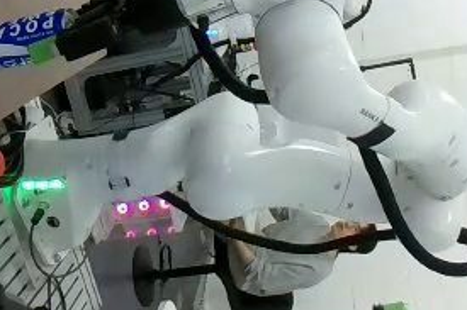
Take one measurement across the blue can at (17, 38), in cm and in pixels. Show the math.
Physical size ≈ 5.0 cm
Edges: (14, 20), (23, 64)
Size in the image = √((23 - 14)² + (64 - 20)²) = 45 px
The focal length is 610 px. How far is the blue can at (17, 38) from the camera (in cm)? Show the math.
Distance from the camera = focal length · physical size / size in the image = 610 · 5.0 / 45 = 67.8 cm
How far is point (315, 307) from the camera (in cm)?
372.1
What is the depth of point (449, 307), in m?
3.236
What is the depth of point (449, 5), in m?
4.013
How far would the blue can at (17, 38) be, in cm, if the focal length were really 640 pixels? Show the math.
Distance from the camera = focal length · physical size / size in the image = 640 · 5.0 / 45 = 71.1 cm
